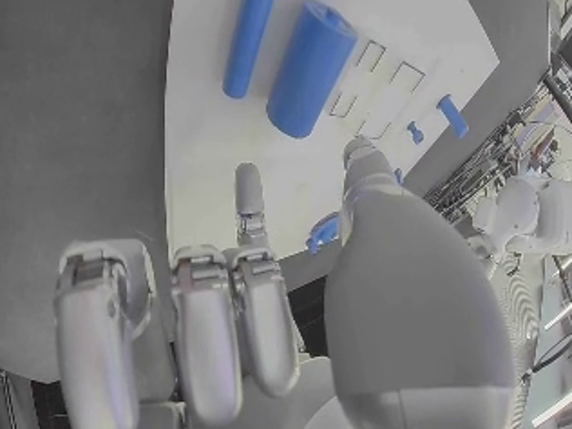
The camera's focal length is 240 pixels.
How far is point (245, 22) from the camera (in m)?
0.096
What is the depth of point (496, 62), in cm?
27.1
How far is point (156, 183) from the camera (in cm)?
15.9
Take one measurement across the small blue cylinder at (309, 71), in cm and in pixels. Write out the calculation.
True span: about 2.9 cm
Opposite edges: (283, 58), (333, 83)
Span in pixels = sqrt((333 - 283)^2 + (83 - 58)^2) = 56 px
